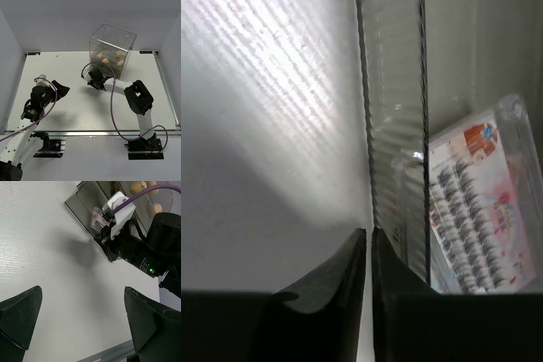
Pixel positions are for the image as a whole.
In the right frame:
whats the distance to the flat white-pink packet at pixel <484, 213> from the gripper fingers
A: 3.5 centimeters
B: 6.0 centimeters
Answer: B: 6.0 centimeters
